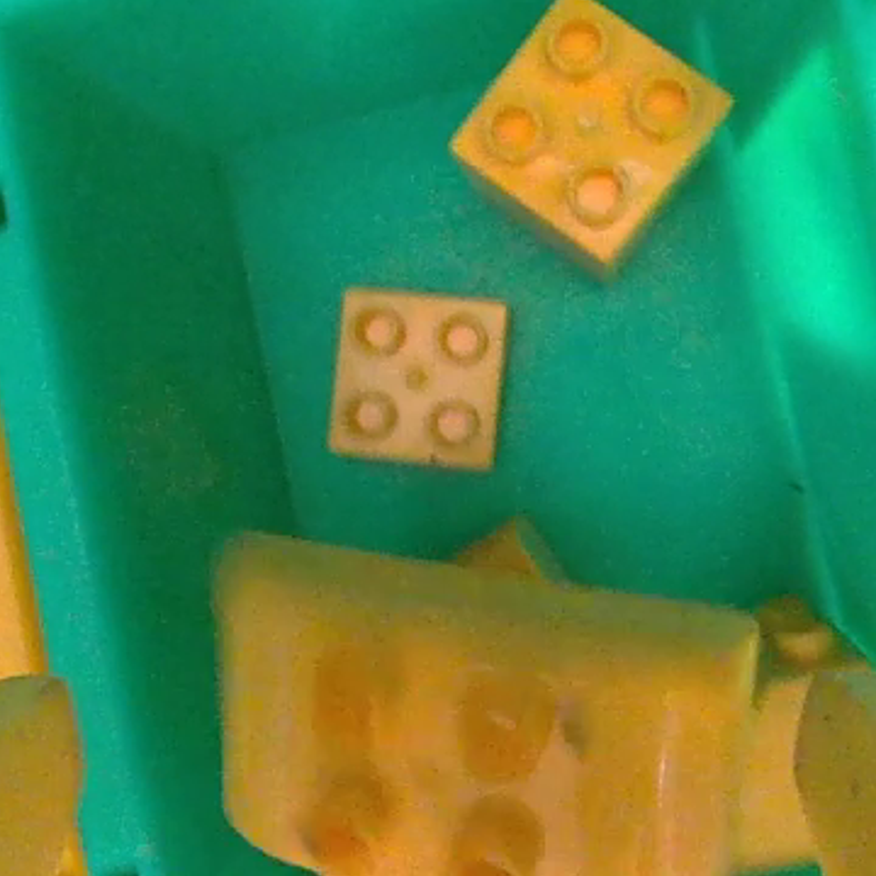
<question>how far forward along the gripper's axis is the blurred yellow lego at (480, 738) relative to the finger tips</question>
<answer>6 millimeters.</answer>
